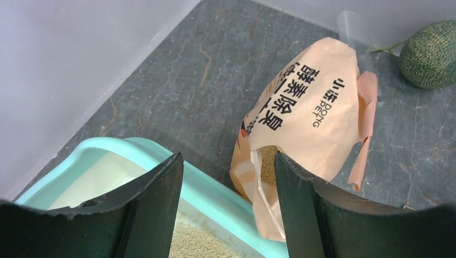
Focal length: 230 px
- Do we move right or left to line up with the paper bag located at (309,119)?
- Confirmed: right.
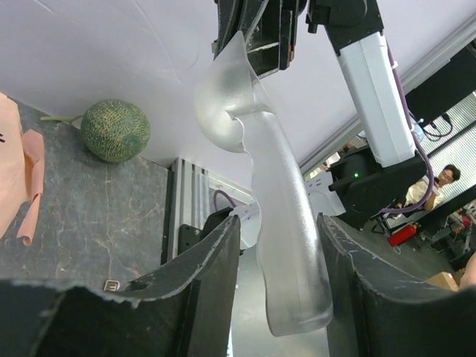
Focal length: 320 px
- Do we move right or left to line up with the bag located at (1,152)?
- Confirmed: left.
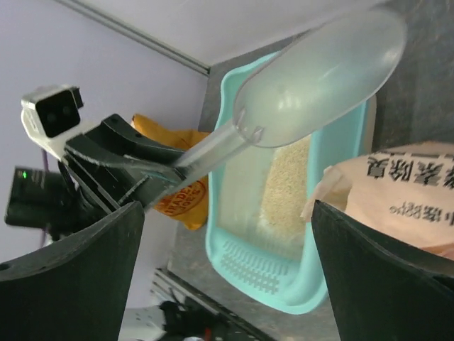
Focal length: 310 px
- Do we move right or left to line up with the litter box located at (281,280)?
- Confirmed: right.
